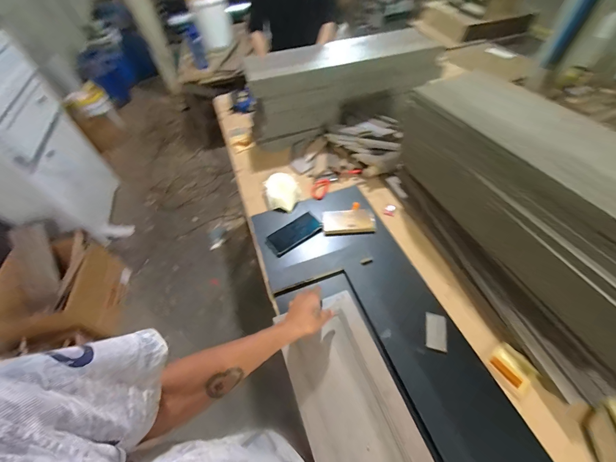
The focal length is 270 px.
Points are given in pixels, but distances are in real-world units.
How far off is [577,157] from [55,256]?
1.901 meters

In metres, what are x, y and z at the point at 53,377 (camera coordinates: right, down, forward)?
(-0.199, 0.114, 0.208)

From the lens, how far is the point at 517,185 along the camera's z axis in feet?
1.797

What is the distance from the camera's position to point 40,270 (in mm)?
1267

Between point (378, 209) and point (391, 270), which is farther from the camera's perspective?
point (378, 209)

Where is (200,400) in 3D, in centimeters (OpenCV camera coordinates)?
(-15.2, 23.9, 37.5)

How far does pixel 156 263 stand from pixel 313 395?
5.004 feet

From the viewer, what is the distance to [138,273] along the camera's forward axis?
5.403ft

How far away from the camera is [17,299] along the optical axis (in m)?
1.245

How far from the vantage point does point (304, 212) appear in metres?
0.818

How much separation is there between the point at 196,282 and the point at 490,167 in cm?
157.5

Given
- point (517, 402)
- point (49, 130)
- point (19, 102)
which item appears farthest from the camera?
point (49, 130)

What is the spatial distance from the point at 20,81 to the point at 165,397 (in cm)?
180.8

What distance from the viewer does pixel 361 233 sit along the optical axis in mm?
769

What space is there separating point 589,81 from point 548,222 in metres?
2.302

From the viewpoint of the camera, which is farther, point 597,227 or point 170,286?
point 170,286

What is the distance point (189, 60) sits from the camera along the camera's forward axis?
6.137 feet

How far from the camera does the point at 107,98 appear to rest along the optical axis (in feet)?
7.073

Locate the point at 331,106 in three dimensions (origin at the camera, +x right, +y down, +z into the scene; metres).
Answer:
(0.085, -0.460, 0.983)

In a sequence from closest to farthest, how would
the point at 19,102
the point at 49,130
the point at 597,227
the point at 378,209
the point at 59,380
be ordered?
the point at 59,380 → the point at 597,227 → the point at 378,209 → the point at 19,102 → the point at 49,130

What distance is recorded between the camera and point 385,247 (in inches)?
28.77

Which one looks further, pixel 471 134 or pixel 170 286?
pixel 170 286

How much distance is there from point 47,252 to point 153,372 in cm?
141.5
